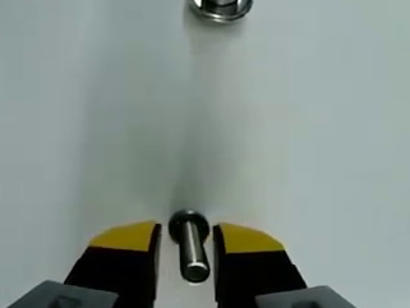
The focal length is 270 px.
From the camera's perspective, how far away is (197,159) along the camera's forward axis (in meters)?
0.140

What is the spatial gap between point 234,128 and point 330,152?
0.060 meters

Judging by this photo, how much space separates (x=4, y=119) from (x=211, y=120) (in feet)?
0.401

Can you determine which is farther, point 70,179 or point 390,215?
point 390,215

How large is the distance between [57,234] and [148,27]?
0.422ft

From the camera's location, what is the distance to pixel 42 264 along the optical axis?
0.132m

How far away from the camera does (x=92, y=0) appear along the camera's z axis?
0.132 metres

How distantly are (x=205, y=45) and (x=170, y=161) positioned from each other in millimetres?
65

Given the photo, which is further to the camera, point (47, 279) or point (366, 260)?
point (366, 260)

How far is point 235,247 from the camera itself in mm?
93

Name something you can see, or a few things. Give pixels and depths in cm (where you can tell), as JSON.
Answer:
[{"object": "washer", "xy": [217, 5], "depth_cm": 12.4}, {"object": "small bolt", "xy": [192, 247]}]

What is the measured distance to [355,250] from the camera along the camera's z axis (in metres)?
0.151

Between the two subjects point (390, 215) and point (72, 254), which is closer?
point (72, 254)

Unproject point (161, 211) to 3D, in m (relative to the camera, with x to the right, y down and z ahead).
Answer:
(-0.022, 0.030, 0.138)

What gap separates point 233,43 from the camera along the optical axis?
14.1cm

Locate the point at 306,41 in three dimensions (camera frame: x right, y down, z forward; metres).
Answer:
(0.064, -0.065, 0.146)

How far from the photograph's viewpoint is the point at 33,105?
13.0 cm

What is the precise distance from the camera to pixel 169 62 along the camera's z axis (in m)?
0.138
